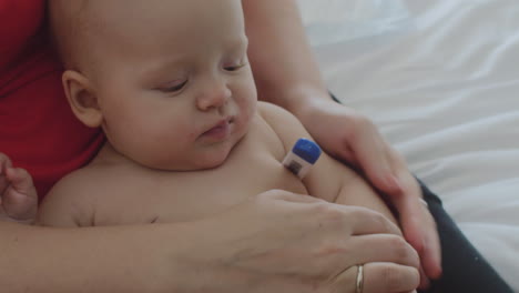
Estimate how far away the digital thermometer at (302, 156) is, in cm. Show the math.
Edges: (314, 141), (290, 172)
Physical span ≈ 2.8 cm
Apparent span = √((314 - 290)² + (172 - 141)²) = 39 px
Focal length ≈ 1200 px
Distance = focal length × physical span / apparent span = 1200 × 2.8 / 39 = 86.2 cm
